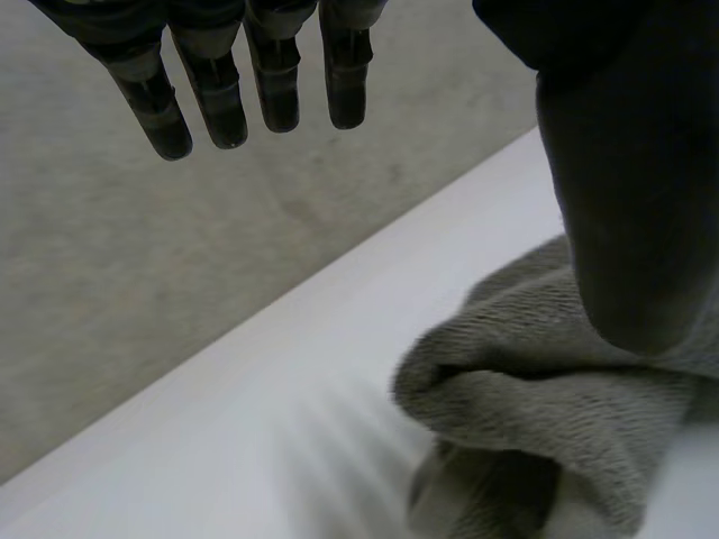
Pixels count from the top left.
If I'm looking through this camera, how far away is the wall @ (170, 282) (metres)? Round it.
roughly 0.63 metres
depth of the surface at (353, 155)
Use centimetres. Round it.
roughly 72 centimetres
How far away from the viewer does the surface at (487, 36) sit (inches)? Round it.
roughly 31 inches
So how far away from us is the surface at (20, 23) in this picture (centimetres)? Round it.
roughly 52 centimetres
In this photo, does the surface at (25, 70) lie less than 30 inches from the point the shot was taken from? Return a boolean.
true
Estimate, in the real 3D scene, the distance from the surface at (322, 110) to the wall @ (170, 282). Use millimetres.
roughly 348 millimetres
